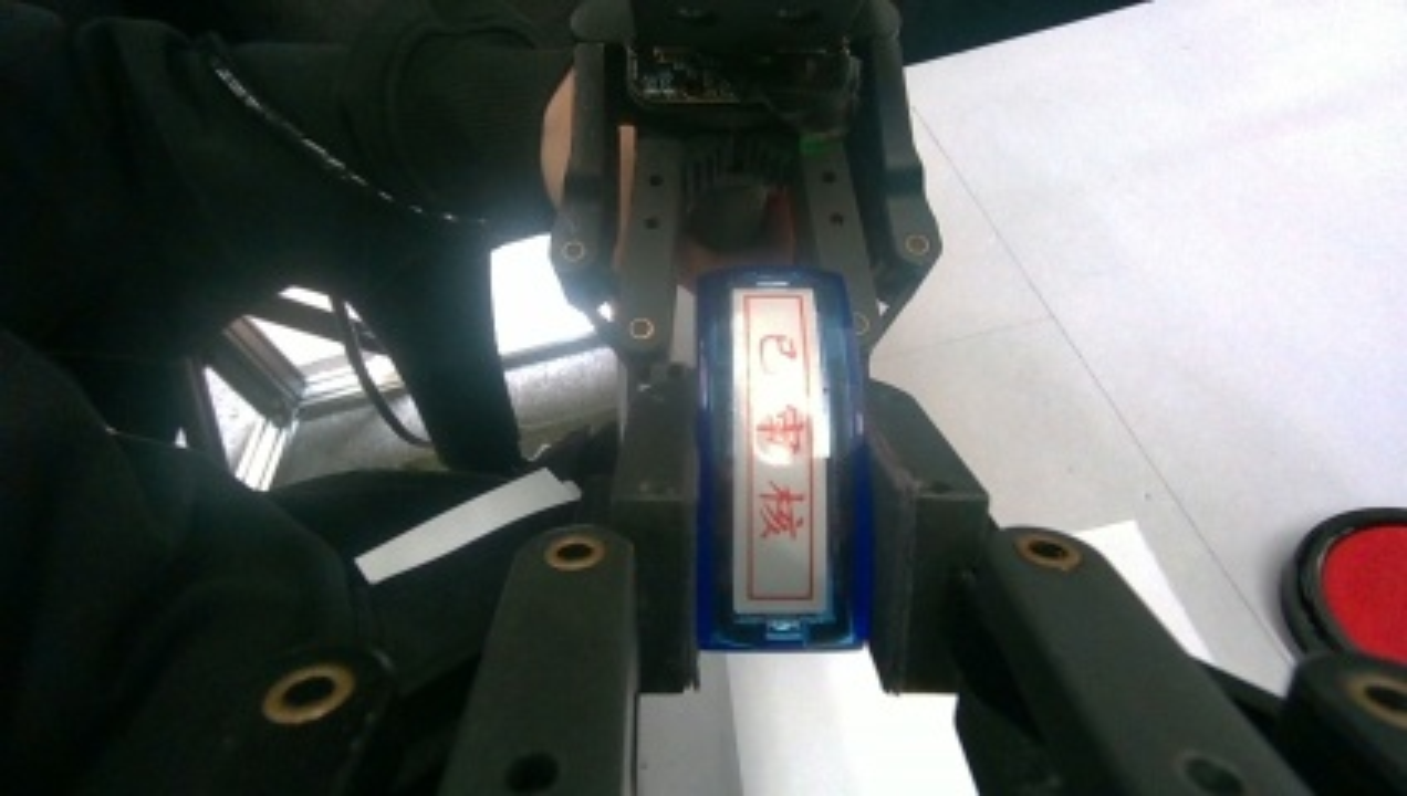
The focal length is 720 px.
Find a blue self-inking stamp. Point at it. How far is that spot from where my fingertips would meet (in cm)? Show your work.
Where the fingertips would meet: pixel (759, 439), depth ≈ 11.2 cm
Blue self-inking stamp: pixel (784, 456), depth ≈ 9.1 cm
Forward = object depth − fingertip depth = 9.1 − 11.2 = -2.1 cm
Right of the fingertips ≈ 0.2 cm
Down from the fingertips ≈ 0.1 cm
Straight-line distance = √(forward² + right² + down²) = √((-2.1)² + 0.2² + 0.1²) = 2.1 cm
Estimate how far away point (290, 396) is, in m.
1.529
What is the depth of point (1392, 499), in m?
0.236
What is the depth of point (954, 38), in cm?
54.9
